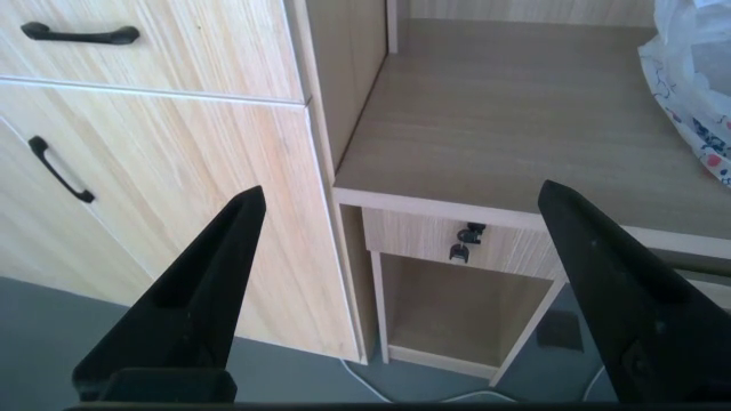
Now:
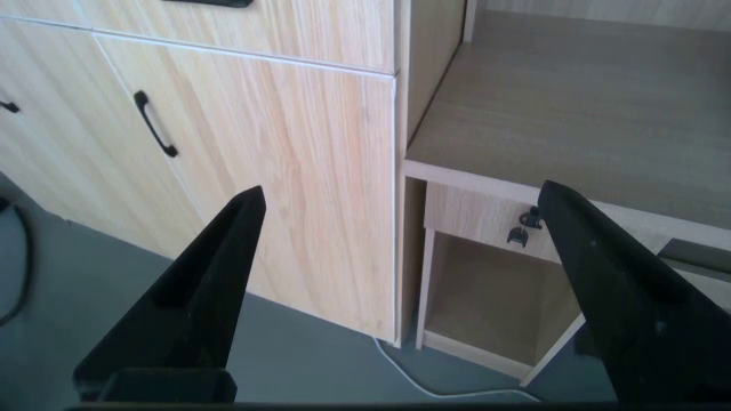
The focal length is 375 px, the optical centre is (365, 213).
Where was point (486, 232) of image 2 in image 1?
[428, 249]
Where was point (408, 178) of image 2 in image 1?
[342, 206]
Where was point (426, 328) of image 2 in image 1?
[390, 343]
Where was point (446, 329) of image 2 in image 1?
[410, 342]
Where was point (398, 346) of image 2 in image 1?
[364, 363]
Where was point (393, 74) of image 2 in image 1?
[304, 103]
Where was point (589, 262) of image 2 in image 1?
on the gripper
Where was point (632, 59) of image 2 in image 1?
[552, 60]
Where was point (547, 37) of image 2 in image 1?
[471, 42]
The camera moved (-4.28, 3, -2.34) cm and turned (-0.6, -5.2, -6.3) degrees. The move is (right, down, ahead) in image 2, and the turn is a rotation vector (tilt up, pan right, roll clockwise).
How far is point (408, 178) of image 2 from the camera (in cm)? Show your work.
Same point in image 1: (342, 206)
Lens distortion: small
Without the rotation = (342, 206) rotated by (0.6, 5.2, 6.3) degrees = (377, 201)
Parallax in x = 377 - 408 = -31 px
Pixels from centre = 377 - 365 = 12 px
Depth = (focal length · move right - pixels from centre · move ahead) / parallax = (375 · (-4.28) - 12 · (-2.34)) / (-31) = (-1605 - (-28.08)) / (-31) = -1576.92 / (-31) = 50.9 cm
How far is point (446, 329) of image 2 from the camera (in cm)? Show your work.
Same point in image 1: (410, 342)
Lens distortion: small
Without the rotation = (410, 342) rotated by (0.6, 5.2, 6.3) degrees = (430, 345)
Parallax in x = 430 - 446 = -16 px
Pixels from centre = 430 - 365 = 65 px
Depth = (focal length · move right - pixels from centre · move ahead) / parallax = (375 · (-4.28) - 65 · (-2.34)) / (-16) = (-1605 - (-152.1)) / (-16) = -1452.9 / (-16) = 90.8 cm
